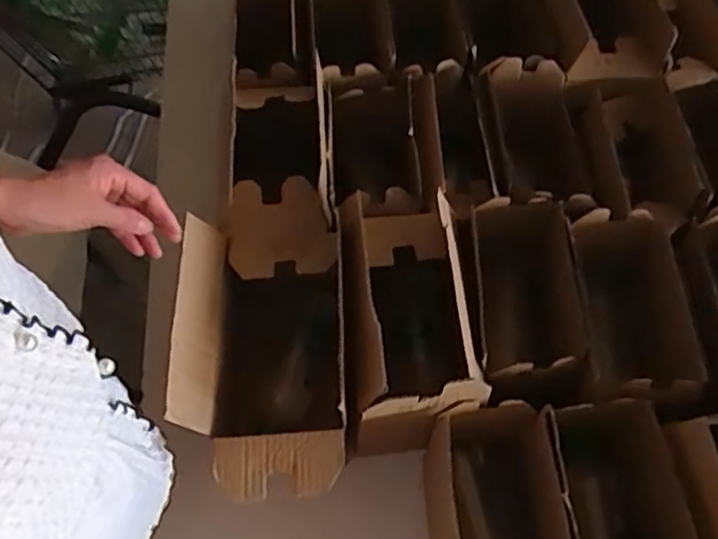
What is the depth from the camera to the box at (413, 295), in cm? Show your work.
Edge pixels: (359, 193), (384, 453)
Real size parallel to the image plane ≈ 29.0 cm
Apparent size = √((384 − 359)² + (453 − 193)²) = 261 px
Focal length ≈ 640 px
Distance from the camera = focal length × real size / apparent size = 640 × 29.0 / 261 = 71.1 cm
